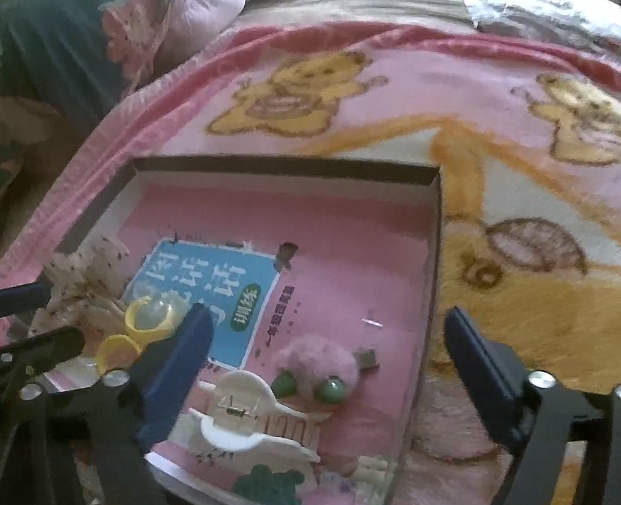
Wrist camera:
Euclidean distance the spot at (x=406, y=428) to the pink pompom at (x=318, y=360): 5 cm.
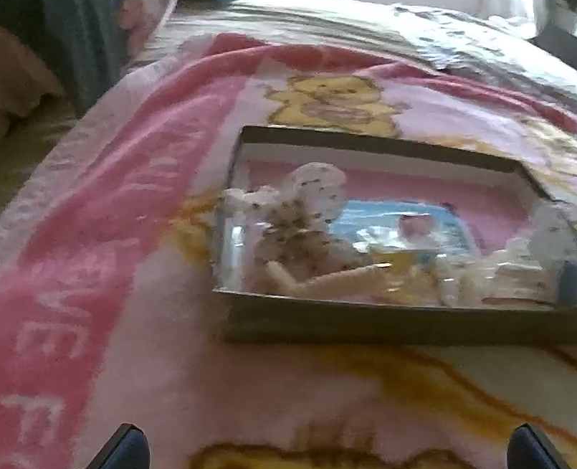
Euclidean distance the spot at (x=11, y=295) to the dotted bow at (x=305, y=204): 22 cm.
